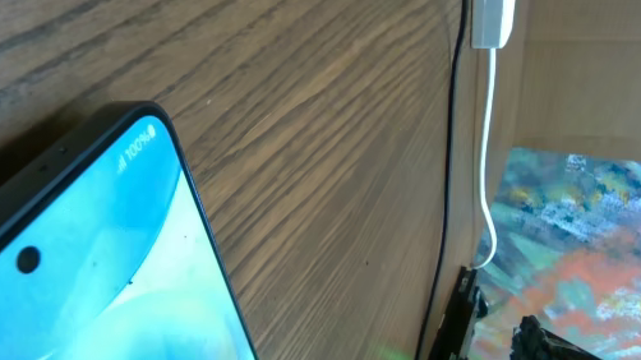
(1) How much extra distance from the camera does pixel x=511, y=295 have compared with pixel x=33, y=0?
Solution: 99.0 centimetres.
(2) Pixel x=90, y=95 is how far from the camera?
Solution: 8.5 centimetres.
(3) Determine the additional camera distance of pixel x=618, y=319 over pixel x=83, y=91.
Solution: 86.4 centimetres.
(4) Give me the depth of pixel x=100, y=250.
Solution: 6.7 centimetres.
